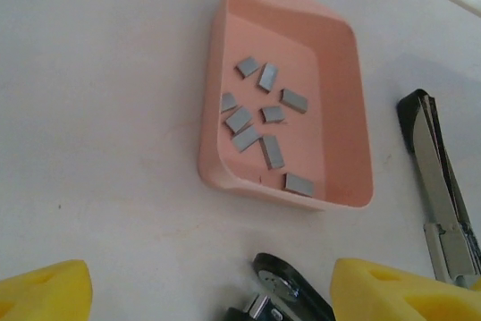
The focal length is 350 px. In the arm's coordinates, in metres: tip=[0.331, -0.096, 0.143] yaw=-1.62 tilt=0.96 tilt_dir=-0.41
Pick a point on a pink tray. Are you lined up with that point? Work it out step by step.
Pink tray: pixel (265, 21)
Going straight down, the gripper lands at: (110, 293)
Offset right in the image ~ 0.113 m
Offset up in the image ~ 0.229 m
Image right, in the arm's axes = (cos(yaw), sin(yaw)) = (cos(-1.62), sin(-1.62)) = (-0.049, -0.999)
Image up, in the arm's axes = (-sin(yaw), cos(yaw)) = (0.999, -0.049)
Move = offset right * image right + offset up * image up = 0.113 * (-0.049, -0.999) + 0.229 * (0.999, -0.049) = (0.223, -0.124) m
Goal = tip + move = (0.331, -0.096) + (0.223, -0.124) = (0.554, -0.220) m
Length of the move = sqrt(0.223**2 + (-0.124)**2) = 0.255 m
Lined up (within 0.02 m)? 0.255 >= 0.02, so no
